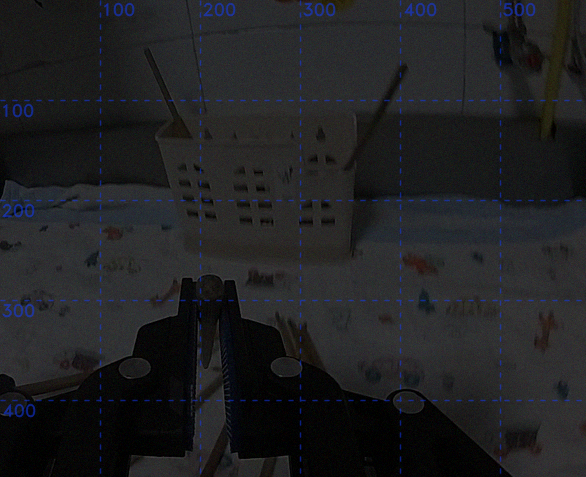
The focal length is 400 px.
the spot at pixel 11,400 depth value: 6 centimetres.
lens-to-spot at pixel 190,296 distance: 11 centimetres.
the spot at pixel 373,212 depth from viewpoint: 49 centimetres.
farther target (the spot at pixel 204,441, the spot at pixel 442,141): The spot at pixel 442,141.
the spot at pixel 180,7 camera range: 41 centimetres.
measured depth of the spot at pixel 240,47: 43 centimetres.
